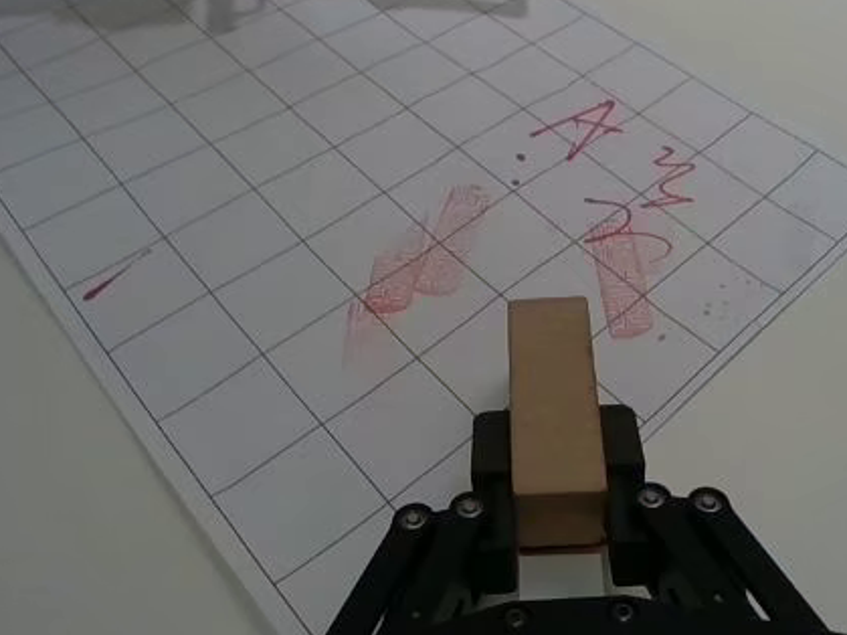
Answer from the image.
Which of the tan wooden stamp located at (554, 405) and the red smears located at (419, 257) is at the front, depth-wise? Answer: the tan wooden stamp
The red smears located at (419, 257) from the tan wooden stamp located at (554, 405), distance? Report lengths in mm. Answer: 87 mm
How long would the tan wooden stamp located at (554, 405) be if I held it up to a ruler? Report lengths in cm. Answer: 5.2 cm
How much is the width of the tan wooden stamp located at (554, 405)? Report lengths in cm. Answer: 1.8 cm
